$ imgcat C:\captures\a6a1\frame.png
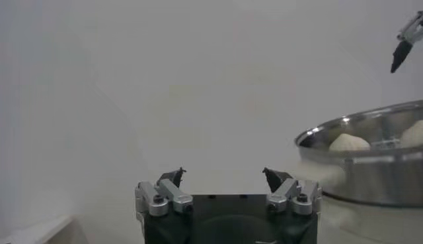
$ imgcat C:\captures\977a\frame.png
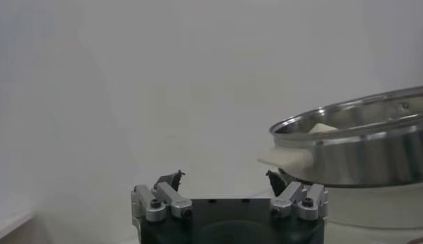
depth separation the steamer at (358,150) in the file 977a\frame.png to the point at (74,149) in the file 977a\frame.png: 15 in.
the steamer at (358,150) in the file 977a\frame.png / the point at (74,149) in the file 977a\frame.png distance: 27 in.
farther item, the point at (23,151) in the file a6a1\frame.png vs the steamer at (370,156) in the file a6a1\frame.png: The point at (23,151) in the file a6a1\frame.png.
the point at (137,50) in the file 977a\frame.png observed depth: 25 in.
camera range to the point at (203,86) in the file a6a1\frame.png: 26 in.
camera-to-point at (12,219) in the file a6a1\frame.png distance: 26 in.
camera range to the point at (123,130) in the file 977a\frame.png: 26 in.
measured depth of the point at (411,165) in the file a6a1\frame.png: 9 in.
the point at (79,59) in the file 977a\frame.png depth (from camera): 25 in.
